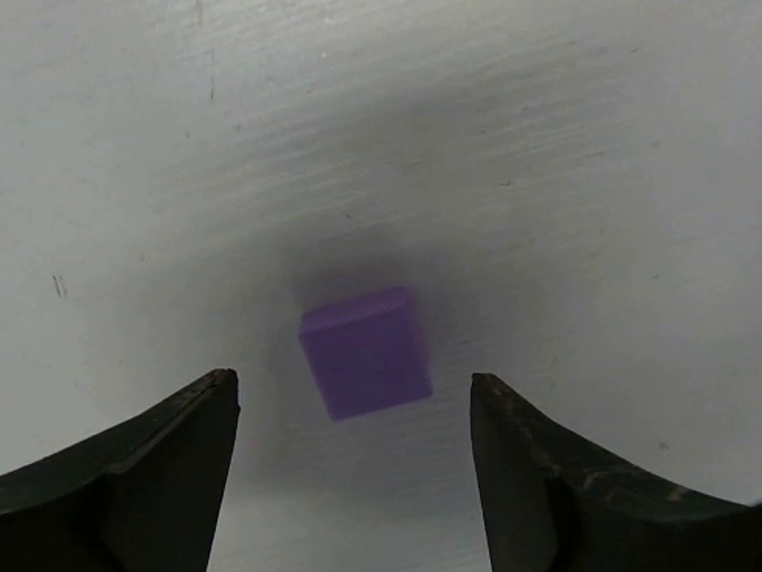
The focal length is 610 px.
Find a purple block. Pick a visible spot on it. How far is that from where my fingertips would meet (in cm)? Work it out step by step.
Where the fingertips would meet: pixel (350, 385), depth ≈ 14.9 cm
Purple block: pixel (361, 343), depth ≈ 16.1 cm
Ahead = object depth - fingertip depth = 16.1 - 14.9 = 1.2 cm
Right of the fingertips ≈ 0.2 cm
Down from the fingertips ≈ -1.0 cm
Total distance = √(ahead² + right² + down²) = √(1.2² + 0.2² + (-1.0)²) = 1.6 cm
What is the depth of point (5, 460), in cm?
19.5
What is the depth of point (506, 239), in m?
0.162
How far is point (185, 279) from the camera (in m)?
0.167
